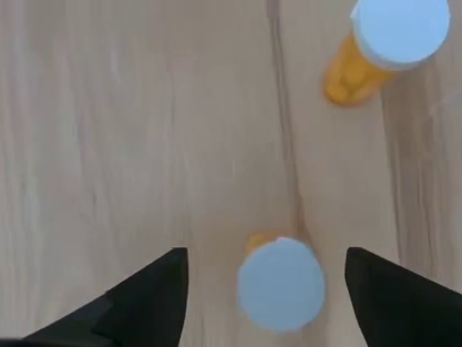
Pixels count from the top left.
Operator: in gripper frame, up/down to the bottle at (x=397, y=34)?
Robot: 6.6 cm up
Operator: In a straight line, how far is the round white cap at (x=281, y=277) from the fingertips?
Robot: 0.7 cm
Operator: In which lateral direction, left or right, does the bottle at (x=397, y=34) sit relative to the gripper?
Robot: right
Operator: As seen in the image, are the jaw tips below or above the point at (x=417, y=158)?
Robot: below
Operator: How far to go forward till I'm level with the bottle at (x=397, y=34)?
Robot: 1.7 cm
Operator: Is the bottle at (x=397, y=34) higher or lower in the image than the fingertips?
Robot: higher
